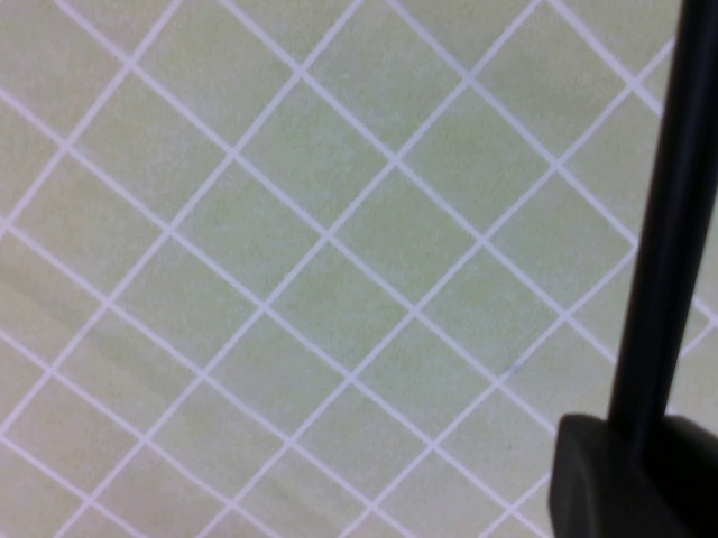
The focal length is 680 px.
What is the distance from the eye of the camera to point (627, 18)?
25.7 centimetres

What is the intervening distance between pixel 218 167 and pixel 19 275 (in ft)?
0.299

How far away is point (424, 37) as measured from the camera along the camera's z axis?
25.3 cm

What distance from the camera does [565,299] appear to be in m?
0.284

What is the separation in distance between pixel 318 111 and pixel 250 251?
0.061m

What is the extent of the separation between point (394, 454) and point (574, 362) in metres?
0.088

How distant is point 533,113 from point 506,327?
0.087 m

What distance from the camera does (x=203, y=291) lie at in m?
0.277

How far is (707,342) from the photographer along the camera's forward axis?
0.292 m

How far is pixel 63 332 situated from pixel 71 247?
1.44 inches

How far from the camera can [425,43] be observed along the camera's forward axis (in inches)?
9.98

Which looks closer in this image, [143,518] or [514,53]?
[514,53]

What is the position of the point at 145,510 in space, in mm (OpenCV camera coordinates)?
(-95, 101, 306)

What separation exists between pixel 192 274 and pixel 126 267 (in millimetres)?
26

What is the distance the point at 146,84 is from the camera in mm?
253

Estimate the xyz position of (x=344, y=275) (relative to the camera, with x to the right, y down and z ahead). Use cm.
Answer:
(-0.5, -0.3, 27.7)

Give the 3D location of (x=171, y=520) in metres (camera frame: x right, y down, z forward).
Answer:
(-0.084, 0.107, 0.308)

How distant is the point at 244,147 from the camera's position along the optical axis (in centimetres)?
26.1

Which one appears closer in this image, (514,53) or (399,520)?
(514,53)

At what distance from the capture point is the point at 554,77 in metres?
0.260
